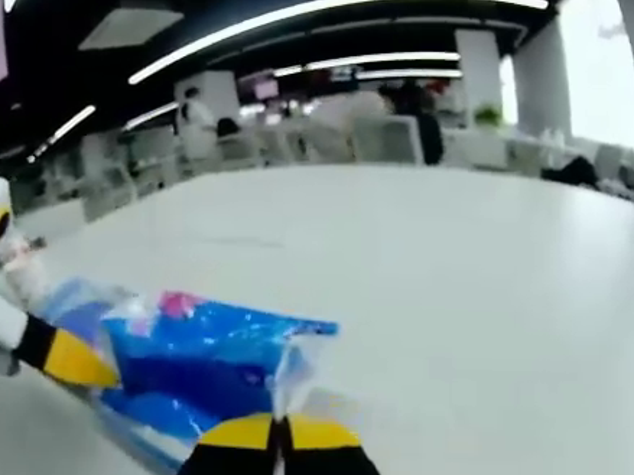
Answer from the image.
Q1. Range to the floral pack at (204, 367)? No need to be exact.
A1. 12 centimetres.

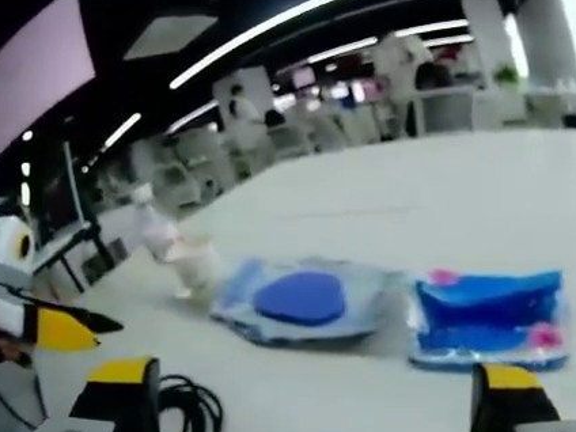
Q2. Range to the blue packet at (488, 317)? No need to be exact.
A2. 17 centimetres.

